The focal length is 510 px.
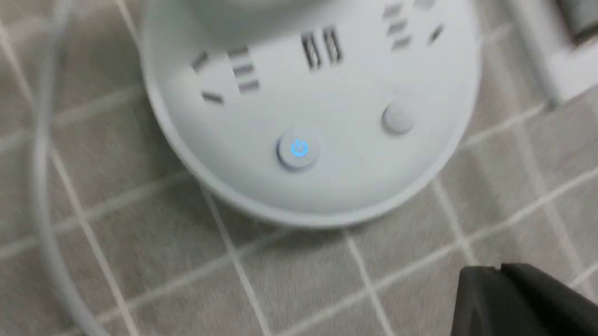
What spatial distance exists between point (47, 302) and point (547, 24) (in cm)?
24.4

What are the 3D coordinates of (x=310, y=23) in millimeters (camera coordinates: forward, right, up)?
(192, 4, 54)

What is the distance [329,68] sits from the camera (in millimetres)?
194

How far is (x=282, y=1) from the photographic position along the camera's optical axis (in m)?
0.188

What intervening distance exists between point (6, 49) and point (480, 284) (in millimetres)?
189

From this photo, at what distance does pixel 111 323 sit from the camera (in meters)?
0.199

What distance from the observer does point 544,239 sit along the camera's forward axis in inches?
9.16

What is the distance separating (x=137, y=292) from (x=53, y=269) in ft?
0.107

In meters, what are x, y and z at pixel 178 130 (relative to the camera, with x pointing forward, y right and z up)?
(0.185, -0.044, 0.014)

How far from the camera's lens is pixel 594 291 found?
0.773 ft

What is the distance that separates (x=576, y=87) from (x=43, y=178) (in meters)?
0.234

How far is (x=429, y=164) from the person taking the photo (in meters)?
0.198

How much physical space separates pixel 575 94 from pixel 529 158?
0.127ft

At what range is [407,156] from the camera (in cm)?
19.7

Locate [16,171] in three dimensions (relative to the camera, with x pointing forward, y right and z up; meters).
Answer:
(0.198, -0.108, -0.001)

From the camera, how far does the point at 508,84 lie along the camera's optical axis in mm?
233

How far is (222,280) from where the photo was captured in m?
0.208

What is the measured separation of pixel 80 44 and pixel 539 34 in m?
0.198
